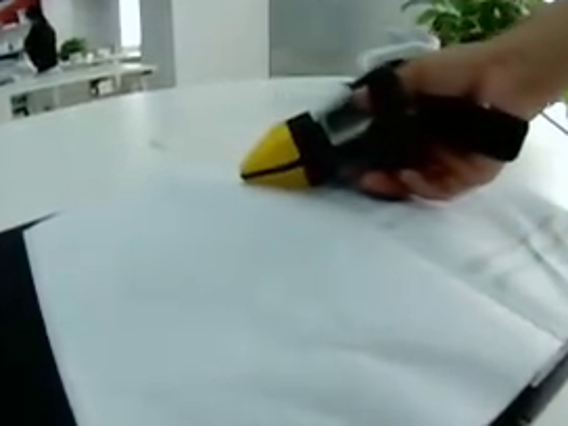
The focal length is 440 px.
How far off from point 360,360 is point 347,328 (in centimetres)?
2.0

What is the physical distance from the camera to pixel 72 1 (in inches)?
229.07

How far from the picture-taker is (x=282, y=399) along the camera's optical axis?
0.147 metres

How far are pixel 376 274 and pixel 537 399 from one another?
10.2 centimetres

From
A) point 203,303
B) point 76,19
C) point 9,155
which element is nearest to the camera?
point 203,303

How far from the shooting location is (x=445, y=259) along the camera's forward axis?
23.5 centimetres

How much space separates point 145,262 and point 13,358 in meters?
0.094

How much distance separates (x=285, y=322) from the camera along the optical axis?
188mm

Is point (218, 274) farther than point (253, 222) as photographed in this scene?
No

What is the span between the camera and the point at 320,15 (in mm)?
3378

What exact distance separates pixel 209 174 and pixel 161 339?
20.7 cm

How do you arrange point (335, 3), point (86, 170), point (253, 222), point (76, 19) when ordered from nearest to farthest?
point (253, 222) → point (86, 170) → point (335, 3) → point (76, 19)

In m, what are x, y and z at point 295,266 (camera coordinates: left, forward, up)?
(-0.006, 0.231, -0.028)

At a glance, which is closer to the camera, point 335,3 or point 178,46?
point 178,46

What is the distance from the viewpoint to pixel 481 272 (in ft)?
0.732

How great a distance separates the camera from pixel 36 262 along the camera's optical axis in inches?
9.70

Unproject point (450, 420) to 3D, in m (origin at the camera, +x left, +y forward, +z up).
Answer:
(-0.061, 0.135, -0.070)

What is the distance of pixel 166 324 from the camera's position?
0.188 m

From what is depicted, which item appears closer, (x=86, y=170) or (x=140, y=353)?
(x=140, y=353)

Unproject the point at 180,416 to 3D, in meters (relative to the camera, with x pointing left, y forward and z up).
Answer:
(0.036, 0.139, -0.071)

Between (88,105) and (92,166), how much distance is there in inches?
22.15

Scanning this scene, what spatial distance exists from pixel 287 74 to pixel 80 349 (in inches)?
154.19

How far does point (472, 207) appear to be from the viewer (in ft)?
1.018
